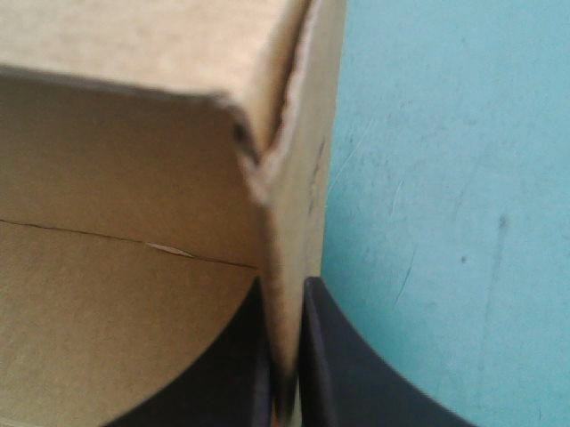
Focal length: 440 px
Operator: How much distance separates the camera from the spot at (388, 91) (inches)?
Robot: 13.3 inches
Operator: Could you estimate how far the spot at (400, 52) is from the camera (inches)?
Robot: 13.5 inches
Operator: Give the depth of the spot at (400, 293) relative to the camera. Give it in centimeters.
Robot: 29.9 centimeters
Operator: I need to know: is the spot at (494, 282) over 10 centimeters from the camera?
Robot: yes
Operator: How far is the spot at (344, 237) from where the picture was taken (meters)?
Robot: 0.315 meters
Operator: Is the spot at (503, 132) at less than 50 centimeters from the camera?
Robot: yes
